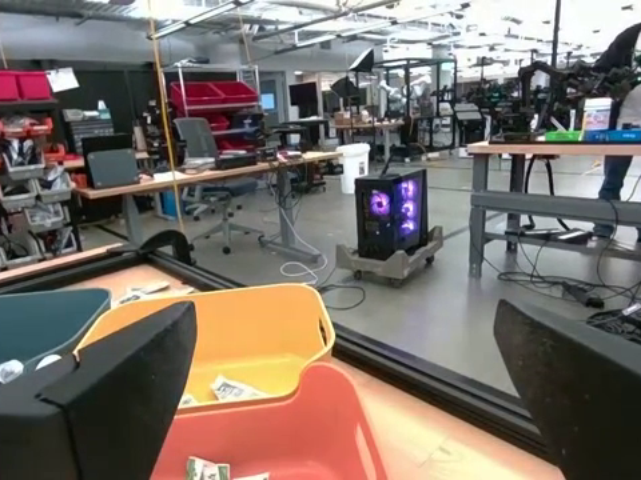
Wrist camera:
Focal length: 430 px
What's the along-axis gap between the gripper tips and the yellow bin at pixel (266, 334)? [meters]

Around 0.290 m.

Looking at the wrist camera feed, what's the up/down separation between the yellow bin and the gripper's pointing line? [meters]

Down: 0.193 m.

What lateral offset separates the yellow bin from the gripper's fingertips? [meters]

Left: 0.048 m.

